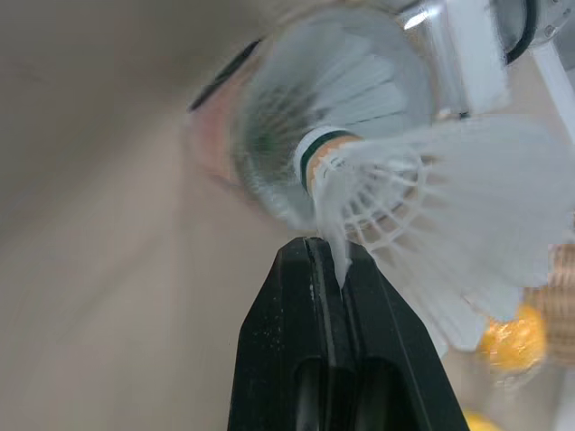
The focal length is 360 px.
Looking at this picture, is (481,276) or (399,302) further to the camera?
(481,276)

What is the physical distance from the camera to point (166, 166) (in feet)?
0.65

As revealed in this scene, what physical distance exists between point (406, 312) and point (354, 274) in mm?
12

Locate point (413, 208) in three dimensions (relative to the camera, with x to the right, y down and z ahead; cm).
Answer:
(4.5, -0.3, 12.5)

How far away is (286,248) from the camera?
3.22 inches

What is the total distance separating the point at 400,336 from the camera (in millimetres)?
61

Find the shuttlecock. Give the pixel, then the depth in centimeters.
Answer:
(423, 196), 12.6 centimeters

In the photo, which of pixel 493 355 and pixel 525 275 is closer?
pixel 525 275

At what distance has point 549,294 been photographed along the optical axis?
1.252 ft

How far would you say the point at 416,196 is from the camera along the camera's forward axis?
0.13 meters

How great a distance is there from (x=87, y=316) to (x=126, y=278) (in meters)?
0.02

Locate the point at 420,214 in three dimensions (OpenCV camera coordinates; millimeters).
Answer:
(48, 0, 125)

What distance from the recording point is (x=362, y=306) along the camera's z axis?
6.4cm

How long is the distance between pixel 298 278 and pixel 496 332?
348 millimetres

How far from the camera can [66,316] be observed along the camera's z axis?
16.3 centimetres

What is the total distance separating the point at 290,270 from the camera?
72 mm

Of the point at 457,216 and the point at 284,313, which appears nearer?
the point at 284,313

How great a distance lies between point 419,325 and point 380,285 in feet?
0.03
